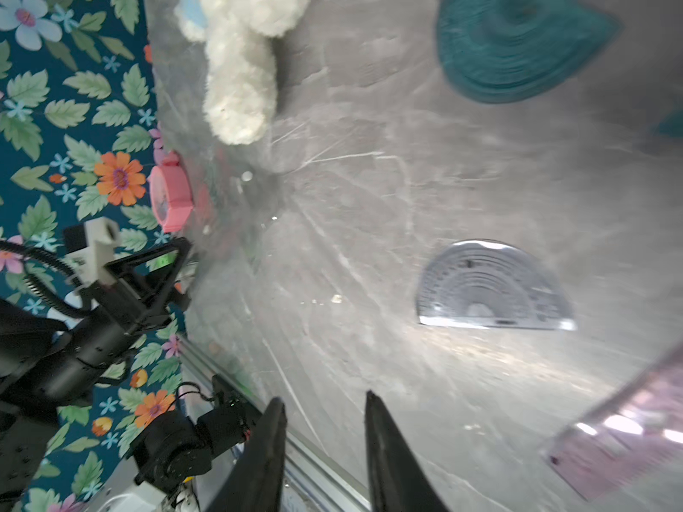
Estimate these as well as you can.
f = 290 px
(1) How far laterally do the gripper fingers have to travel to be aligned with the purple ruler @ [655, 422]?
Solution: Right by 17.2 cm.
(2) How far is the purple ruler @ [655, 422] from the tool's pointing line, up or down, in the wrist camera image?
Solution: Down by 5.2 cm.
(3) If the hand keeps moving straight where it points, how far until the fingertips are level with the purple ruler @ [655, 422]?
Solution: Approximately 3.3 cm.
